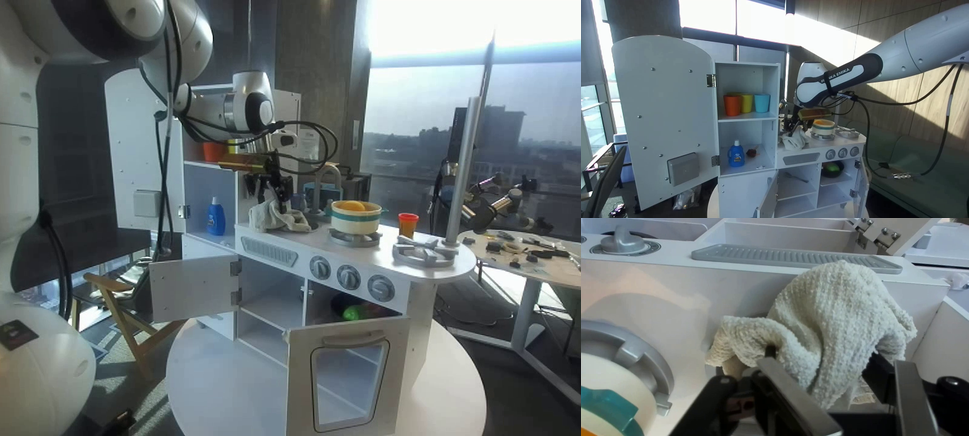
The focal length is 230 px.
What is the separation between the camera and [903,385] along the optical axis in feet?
0.339

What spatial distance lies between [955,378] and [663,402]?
25.2 cm

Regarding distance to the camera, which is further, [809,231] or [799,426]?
[809,231]

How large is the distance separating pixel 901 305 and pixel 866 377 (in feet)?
0.248

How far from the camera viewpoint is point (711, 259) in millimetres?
204

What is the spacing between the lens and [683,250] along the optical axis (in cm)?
21.7

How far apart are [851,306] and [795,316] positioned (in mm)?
37

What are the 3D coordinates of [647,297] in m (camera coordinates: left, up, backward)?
(0.109, 0.025, -0.197)

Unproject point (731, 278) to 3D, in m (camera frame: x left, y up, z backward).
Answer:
(0.035, 0.039, -0.185)

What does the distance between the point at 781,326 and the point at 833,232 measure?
12.30 inches

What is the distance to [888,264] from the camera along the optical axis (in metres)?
0.210

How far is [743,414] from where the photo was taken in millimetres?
113

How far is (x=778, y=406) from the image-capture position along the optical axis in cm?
9.5

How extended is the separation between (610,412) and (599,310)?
93mm

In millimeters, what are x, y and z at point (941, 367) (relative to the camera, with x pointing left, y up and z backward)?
(-134, -32, -184)

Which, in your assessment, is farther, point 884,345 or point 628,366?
point 628,366

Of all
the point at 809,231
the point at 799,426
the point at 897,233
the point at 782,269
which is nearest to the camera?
the point at 799,426

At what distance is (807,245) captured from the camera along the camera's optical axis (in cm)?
41.4

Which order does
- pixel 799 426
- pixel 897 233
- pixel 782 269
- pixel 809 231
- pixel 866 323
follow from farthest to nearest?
pixel 809 231 > pixel 897 233 > pixel 782 269 > pixel 866 323 > pixel 799 426

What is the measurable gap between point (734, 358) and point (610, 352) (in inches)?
4.51

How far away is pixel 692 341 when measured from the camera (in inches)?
8.84

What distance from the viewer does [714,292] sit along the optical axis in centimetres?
19.2

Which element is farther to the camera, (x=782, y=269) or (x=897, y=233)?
(x=897, y=233)
